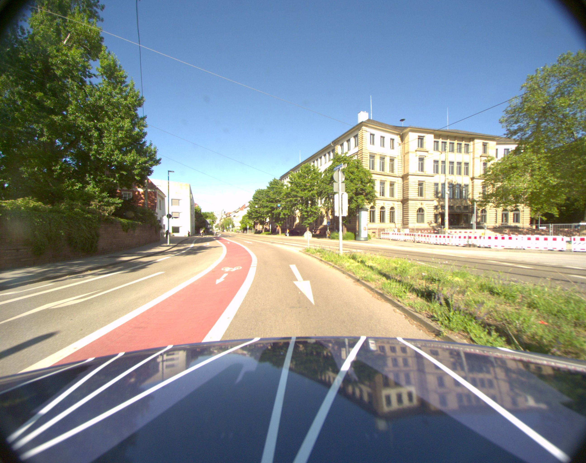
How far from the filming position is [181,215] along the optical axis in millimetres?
52882

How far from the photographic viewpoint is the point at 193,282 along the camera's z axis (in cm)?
707

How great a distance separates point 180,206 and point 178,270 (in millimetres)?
50437

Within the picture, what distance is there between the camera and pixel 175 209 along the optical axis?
171ft

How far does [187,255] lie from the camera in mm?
15133

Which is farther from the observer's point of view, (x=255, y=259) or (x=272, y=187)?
(x=272, y=187)

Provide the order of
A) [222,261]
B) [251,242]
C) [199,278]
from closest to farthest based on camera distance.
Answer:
[199,278] < [222,261] < [251,242]

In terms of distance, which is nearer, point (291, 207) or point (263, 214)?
point (291, 207)

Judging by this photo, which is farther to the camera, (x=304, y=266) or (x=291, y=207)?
(x=291, y=207)

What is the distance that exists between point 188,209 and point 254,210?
19240 millimetres

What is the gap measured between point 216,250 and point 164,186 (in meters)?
43.6

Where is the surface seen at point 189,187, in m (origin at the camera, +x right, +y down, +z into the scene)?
(-27.03, -12.02, 53.08)

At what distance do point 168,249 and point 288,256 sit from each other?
13.4 meters

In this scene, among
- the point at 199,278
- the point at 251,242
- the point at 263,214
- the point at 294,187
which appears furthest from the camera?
the point at 263,214

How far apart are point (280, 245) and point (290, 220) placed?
143ft

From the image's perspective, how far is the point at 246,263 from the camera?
10.8 metres

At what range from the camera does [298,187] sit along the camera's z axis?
39.8 metres

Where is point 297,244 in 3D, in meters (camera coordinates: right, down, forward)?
(0.39, 1.15, 23.09)

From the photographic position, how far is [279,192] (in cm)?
5315

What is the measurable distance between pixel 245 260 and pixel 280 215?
42571 mm

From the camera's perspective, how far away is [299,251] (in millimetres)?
15005

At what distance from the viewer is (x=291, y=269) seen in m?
8.67

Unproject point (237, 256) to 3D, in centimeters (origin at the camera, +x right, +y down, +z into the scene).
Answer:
(-375, 151, 1350)
